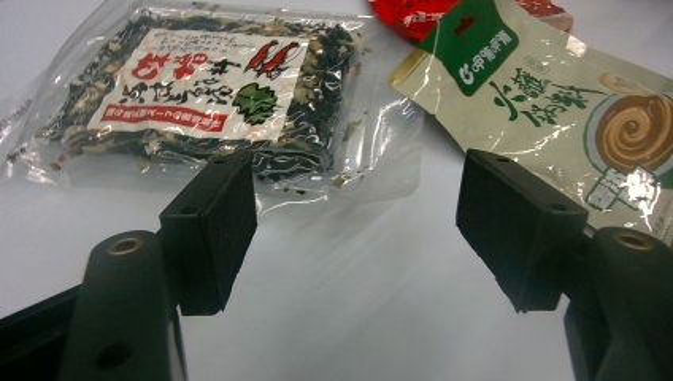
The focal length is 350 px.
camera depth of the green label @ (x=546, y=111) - 21 cm
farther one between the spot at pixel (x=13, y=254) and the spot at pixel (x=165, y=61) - the spot at pixel (x=165, y=61)
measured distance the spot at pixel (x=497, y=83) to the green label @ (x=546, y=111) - 3 cm
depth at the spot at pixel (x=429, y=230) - 18 cm
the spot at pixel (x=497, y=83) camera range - 22 cm
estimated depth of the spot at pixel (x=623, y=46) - 25 cm
